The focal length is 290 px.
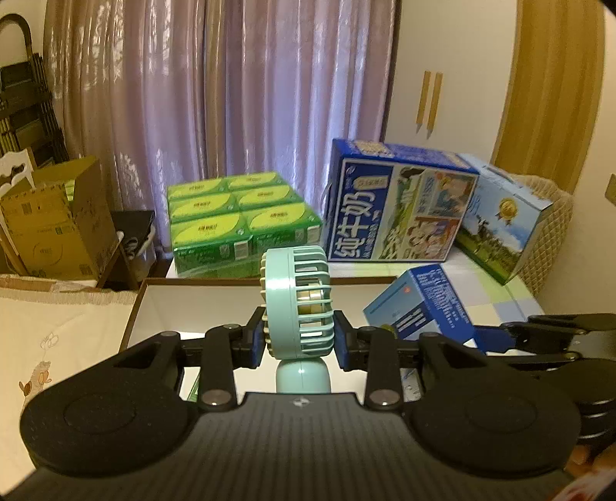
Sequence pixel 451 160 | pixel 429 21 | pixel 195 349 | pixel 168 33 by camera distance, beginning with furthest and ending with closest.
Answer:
pixel 168 33 → pixel 429 21 → pixel 451 160 → pixel 195 349

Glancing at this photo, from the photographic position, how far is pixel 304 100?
125.5 centimetres

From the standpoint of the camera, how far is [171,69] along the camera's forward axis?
1094 millimetres

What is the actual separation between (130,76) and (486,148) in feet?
5.05

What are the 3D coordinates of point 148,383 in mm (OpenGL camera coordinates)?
(-38, -35, -59)

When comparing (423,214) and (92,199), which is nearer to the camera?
(423,214)

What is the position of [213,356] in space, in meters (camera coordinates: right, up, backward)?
(-0.026, -0.034, -0.079)

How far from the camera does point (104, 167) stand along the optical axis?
1325 mm

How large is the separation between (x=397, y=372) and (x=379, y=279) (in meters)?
0.32

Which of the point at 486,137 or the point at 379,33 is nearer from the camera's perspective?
the point at 486,137

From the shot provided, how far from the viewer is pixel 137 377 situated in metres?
0.06

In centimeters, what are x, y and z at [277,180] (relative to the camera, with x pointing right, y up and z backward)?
(-5.4, 14.6, -64.5)

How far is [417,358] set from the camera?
0.09 metres

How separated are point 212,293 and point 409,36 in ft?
4.18

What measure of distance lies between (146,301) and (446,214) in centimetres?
54.3

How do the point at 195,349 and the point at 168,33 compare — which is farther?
the point at 168,33

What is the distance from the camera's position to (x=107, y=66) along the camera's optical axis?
1.00m

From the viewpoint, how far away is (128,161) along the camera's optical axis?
1.34m

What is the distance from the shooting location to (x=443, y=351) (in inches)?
3.24

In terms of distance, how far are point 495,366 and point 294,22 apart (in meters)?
1.41

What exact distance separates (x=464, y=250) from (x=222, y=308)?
1.892ft

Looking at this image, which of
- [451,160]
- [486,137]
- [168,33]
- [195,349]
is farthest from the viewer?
[168,33]

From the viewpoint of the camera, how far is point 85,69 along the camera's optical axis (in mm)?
974
